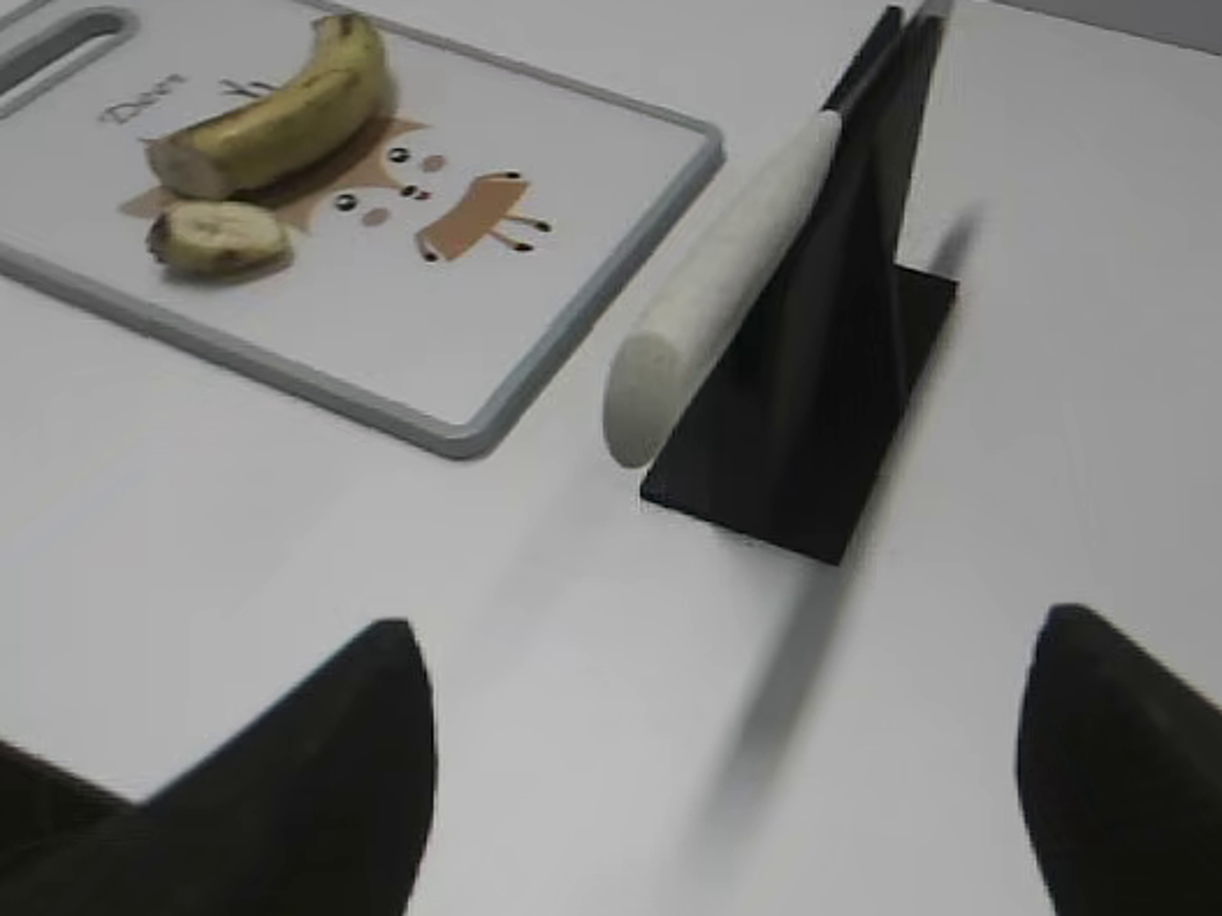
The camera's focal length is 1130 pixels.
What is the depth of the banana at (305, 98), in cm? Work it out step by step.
True size ≈ 11.4 cm
Edge pixels: (179, 193), (383, 41)
Size in the image = √((383 - 179)² + (193 - 41)²) = 254 px
Distance = focal length · true size / size in the image = 1130 · 11.4 / 254 = 50.7 cm
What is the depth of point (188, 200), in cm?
49.4
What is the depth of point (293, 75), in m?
0.555
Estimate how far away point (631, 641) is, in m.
0.375
